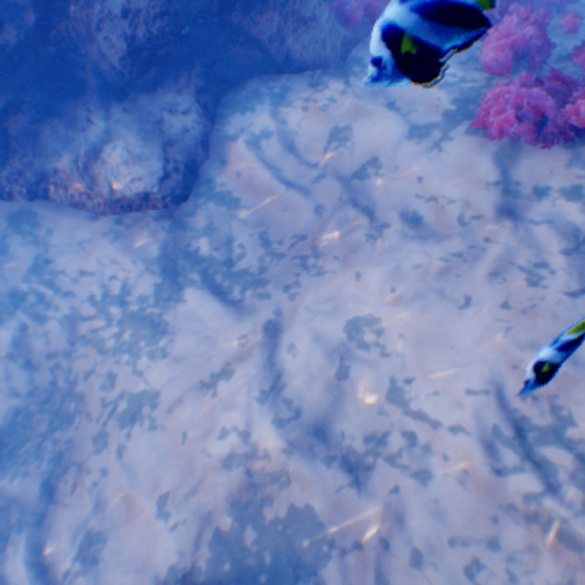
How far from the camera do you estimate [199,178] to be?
291 inches

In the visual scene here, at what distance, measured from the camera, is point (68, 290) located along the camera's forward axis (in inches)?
284

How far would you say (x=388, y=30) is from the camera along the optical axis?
2.10 metres

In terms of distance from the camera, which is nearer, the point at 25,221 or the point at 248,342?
the point at 248,342

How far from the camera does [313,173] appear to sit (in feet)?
21.7

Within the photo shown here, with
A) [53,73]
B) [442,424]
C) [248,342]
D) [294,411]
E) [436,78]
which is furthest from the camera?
[53,73]

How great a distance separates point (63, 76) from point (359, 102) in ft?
13.3

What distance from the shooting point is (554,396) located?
12.4 feet

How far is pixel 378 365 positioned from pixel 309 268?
1.54 m

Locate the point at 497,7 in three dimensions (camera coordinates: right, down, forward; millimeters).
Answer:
(3008, -4164, 7301)

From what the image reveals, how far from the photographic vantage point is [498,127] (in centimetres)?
543

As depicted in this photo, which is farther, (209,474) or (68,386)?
(68,386)

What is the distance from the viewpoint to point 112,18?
21.8 ft

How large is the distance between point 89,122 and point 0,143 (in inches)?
42.9

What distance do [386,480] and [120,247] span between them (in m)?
4.89

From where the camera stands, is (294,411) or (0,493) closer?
(294,411)

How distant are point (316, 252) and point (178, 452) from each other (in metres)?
2.48

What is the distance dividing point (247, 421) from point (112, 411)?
1.77m

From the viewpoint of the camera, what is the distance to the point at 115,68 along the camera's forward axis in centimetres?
709

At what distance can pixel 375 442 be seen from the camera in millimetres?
4278

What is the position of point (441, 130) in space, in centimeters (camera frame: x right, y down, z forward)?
(179, -193, 605)

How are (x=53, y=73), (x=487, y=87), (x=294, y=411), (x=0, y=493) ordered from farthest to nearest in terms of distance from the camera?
(x=53, y=73) > (x=487, y=87) > (x=0, y=493) > (x=294, y=411)

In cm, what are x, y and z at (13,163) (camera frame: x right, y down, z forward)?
(-359, -170, 732)
